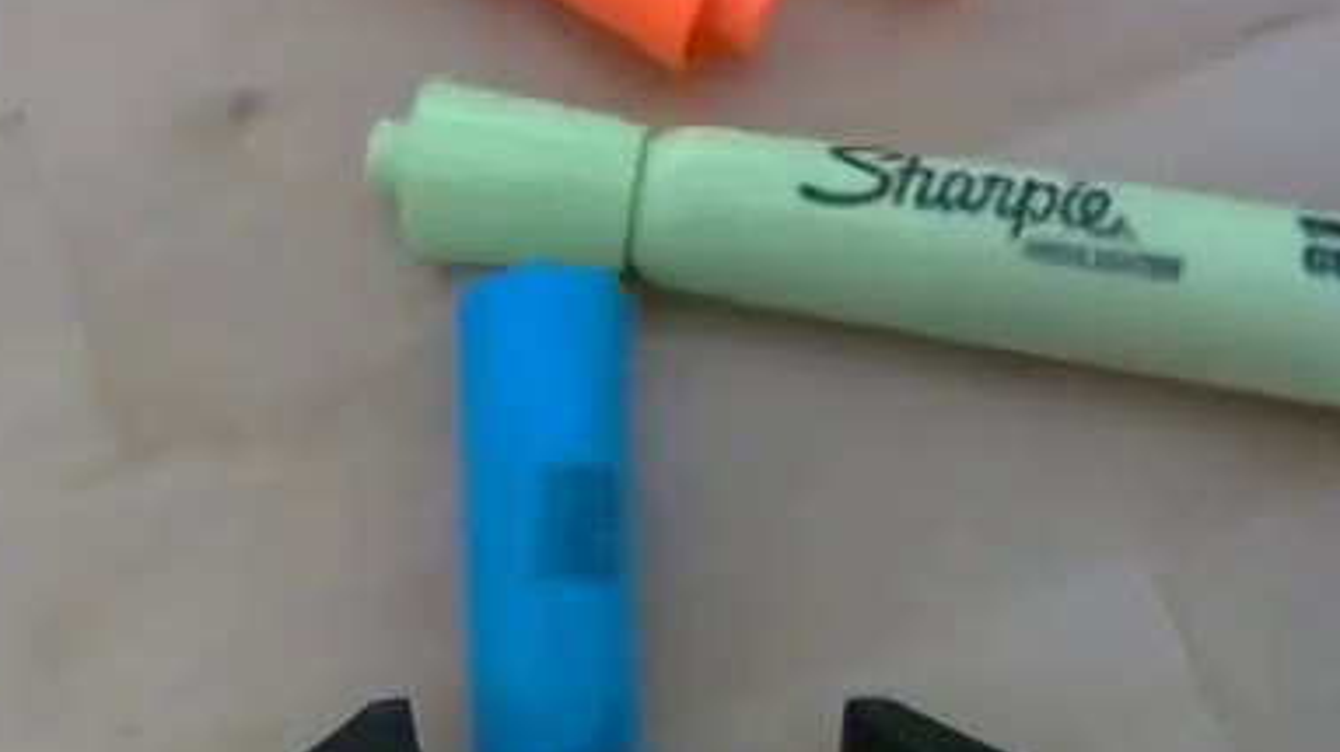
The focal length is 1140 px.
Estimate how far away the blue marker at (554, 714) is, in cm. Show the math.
Actual size ≈ 1.6 cm
Edge pixels: (474, 716), (635, 712)
Apparent size = √((635 − 474)² + (716 − 712)²) = 161 px
Distance from the camera = focal length × actual size / apparent size = 1140 × 1.6 / 161 = 11.3 cm
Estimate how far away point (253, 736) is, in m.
0.13
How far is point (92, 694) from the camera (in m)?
0.13
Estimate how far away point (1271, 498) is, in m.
0.12
